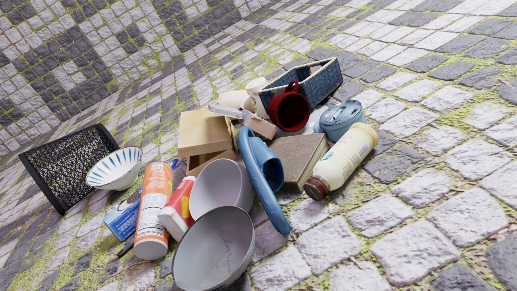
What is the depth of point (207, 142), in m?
0.884
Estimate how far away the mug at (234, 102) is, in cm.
109.9
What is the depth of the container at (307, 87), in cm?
94.8
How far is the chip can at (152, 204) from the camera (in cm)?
76.6
